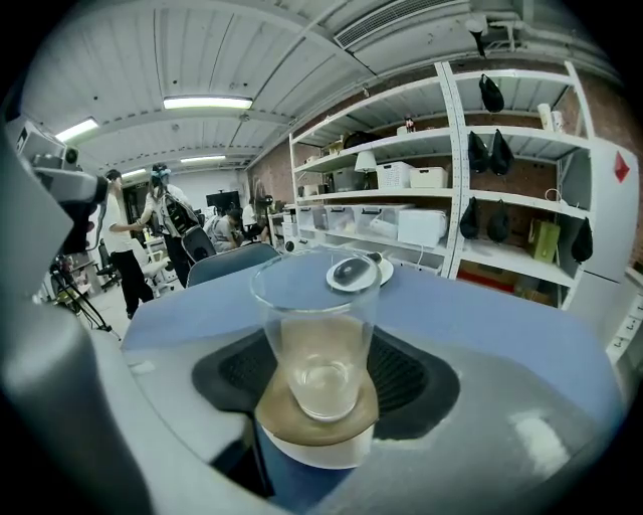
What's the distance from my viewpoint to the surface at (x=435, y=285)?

0.256 m

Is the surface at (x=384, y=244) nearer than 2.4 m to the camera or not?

yes

